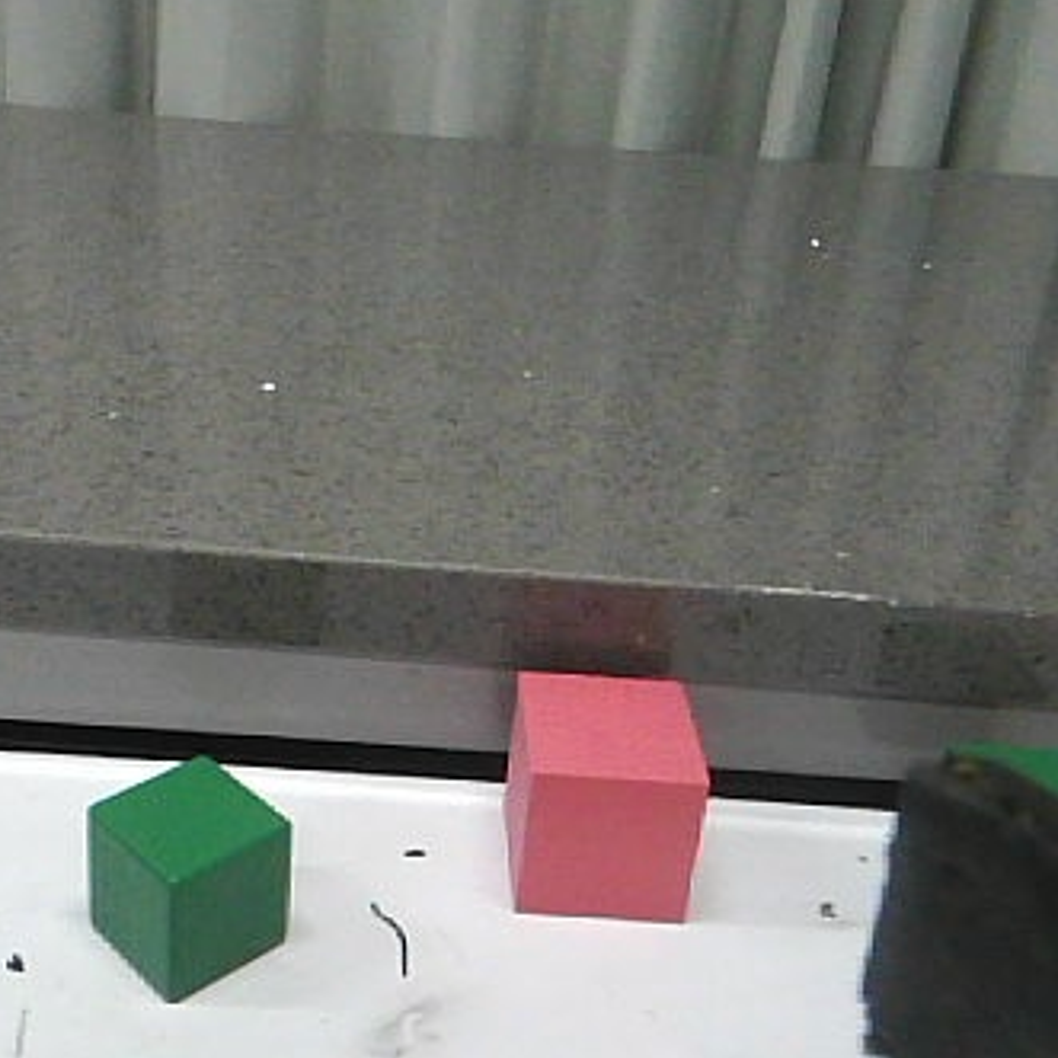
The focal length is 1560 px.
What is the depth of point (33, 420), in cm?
65.8
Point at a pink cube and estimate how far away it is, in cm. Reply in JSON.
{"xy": [605, 803], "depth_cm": 52.0}
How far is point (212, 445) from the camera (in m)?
0.646
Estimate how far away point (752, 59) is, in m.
1.114
